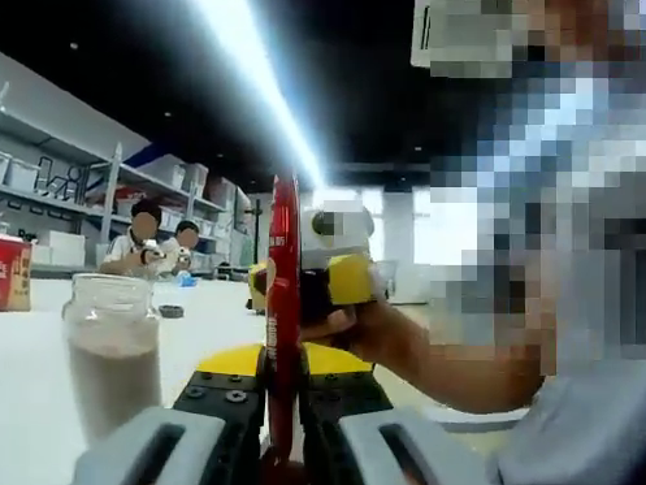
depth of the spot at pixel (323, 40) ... 1.97 meters
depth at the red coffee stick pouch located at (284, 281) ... 0.10 meters
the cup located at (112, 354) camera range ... 0.12 meters
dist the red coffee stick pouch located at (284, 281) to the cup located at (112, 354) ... 0.13 meters
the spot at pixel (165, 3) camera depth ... 1.21 meters
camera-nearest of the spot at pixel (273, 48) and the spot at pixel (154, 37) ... The spot at pixel (154, 37)
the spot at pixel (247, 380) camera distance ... 0.08 meters
